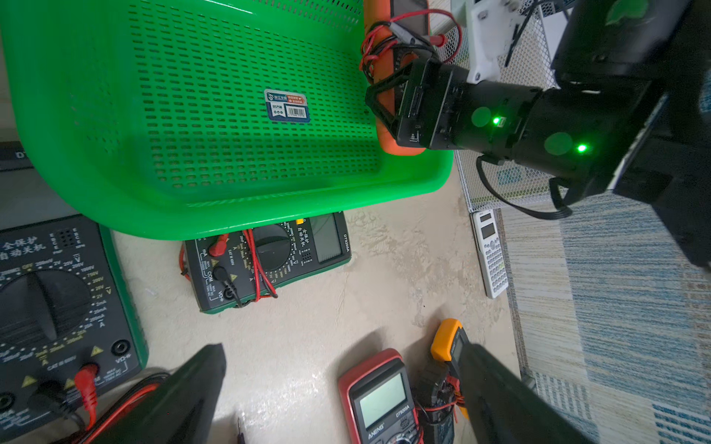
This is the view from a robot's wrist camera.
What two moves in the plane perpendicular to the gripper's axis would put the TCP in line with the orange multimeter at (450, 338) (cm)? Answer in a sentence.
Aligning the claw with the orange multimeter at (450, 338) in the gripper's frame takes 16.1cm to the right and 23.6cm down.

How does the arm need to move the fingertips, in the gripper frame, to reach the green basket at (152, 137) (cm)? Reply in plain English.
16.5cm to the left, 4.7cm up and 15.7cm forward in the gripper frame.

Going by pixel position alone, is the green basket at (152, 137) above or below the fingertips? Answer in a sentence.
The green basket at (152, 137) appears above the fingertips in the frame.

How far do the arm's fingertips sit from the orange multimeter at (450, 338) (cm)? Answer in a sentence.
Distance is 34.4cm.

